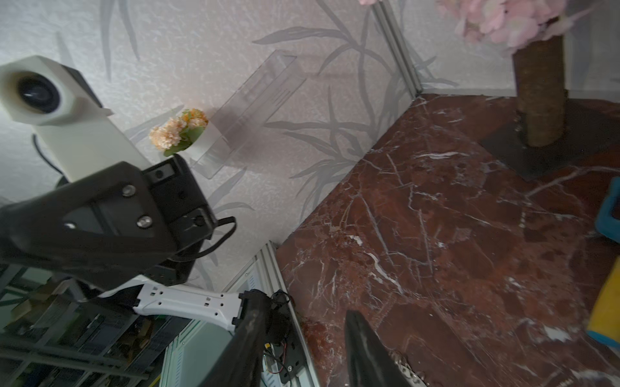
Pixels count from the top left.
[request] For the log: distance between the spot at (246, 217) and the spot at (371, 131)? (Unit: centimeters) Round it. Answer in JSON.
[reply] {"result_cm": 53}
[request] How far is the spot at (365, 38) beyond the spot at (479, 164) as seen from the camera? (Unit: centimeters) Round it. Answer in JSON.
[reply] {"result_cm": 19}
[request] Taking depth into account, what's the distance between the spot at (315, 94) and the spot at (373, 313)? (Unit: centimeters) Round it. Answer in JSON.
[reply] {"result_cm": 57}
